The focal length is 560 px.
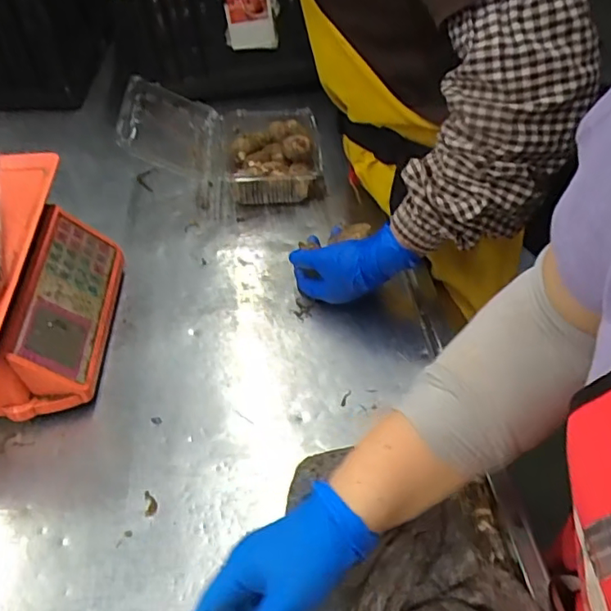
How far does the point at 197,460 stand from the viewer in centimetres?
52.5

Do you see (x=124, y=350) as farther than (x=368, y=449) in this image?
Yes

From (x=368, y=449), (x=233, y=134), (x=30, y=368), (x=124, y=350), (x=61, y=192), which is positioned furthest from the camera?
(x=233, y=134)

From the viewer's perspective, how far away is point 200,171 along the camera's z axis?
2.534 ft

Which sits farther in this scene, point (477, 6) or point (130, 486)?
point (130, 486)

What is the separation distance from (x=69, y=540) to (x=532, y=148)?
0.52 metres

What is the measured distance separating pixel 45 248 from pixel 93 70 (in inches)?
19.20

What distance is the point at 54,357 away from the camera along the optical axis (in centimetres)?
53.5

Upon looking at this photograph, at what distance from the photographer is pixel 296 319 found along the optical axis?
0.64 metres

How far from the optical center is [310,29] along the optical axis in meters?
0.61

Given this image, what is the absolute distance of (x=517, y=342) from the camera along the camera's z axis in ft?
1.27

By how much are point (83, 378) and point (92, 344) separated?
4.3cm

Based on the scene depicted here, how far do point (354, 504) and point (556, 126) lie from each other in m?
0.35

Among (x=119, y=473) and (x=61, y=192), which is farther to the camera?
(x=61, y=192)

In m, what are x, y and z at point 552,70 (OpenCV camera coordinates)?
(0.197, -0.187, 0.448)

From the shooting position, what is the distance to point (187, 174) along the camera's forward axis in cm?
76.2

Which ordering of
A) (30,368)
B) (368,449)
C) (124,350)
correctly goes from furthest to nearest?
(124,350)
(30,368)
(368,449)

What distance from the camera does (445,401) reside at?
0.38 m

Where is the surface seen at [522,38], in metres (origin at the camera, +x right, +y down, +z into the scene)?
(0.170, -0.209, 0.440)

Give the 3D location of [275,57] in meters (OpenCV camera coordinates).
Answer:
(-0.050, -0.417, 0.947)

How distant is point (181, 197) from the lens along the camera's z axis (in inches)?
30.89

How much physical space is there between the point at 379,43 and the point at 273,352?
335 mm

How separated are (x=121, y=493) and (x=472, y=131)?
445 millimetres
